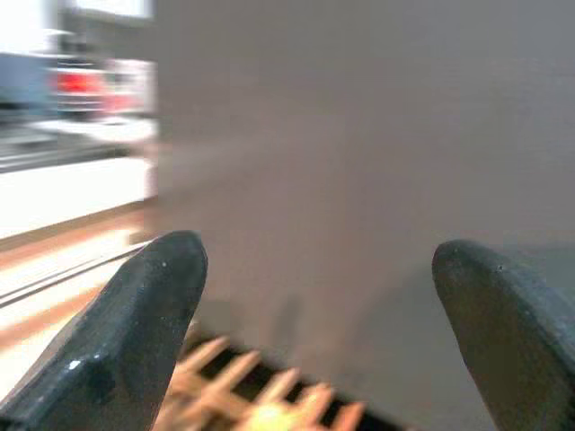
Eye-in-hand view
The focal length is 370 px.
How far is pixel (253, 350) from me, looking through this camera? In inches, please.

about 14.8 in

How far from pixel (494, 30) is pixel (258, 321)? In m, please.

about 0.299 m

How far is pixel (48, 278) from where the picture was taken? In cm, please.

about 42.3 cm

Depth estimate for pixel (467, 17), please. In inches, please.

about 8.2 in

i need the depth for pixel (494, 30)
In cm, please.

about 20.5 cm

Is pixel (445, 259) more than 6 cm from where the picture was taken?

yes

